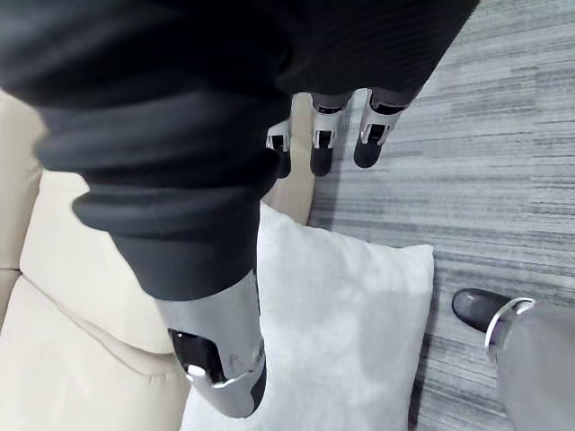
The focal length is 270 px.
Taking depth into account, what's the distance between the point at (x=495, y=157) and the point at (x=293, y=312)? Approximately 0.502 metres
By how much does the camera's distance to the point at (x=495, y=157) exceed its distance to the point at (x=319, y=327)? Approximately 0.140 metres
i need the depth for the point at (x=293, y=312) Approximately 0.368 metres
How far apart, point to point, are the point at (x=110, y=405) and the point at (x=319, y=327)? Approximately 0.349 metres
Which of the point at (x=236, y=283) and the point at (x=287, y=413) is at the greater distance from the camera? The point at (x=287, y=413)
